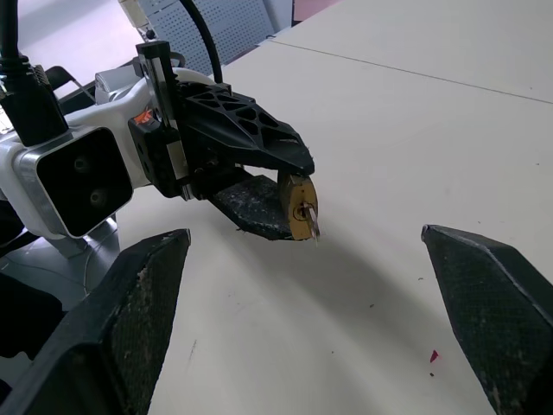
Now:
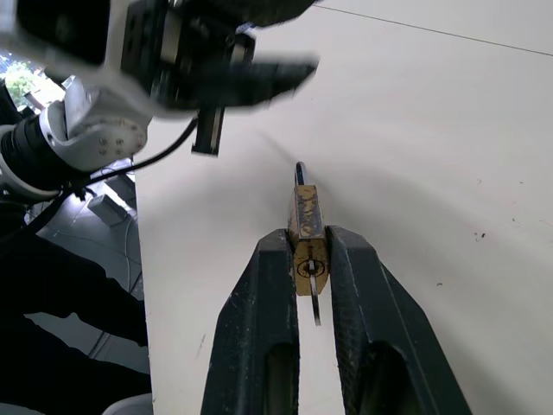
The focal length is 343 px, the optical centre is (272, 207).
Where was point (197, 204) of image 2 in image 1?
[182, 218]
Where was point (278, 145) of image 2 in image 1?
hidden
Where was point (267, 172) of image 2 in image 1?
hidden
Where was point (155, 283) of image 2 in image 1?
hidden
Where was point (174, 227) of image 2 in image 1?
hidden
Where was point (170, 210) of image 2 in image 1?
[154, 225]
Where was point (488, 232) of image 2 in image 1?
hidden
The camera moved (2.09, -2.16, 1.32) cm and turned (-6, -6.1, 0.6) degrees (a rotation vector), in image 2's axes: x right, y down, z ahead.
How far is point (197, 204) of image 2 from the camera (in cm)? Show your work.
Same point in image 1: (182, 218)
Lens distortion: small
With the camera's turn undone = (182, 218) rotated by (6, 6.1, -0.6) degrees = (220, 183)
Disparity in x = 220 − 197 = 23 px
Pixels from centre = 220 − 272 = -52 px
Depth = (focal length × move right − pixels from centre × move ahead) ÷ disparity = (343 × 2.09 − (-52) × 1.32) ÷ 23 = (716.87 − (-68.64)) ÷ 23 = 785.51 ÷ 23 = 34.2 cm
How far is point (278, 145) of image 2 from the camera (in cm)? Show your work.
Same point in image 1: hidden, so can't triangulate
Estimated depth ≈ 33.7 cm
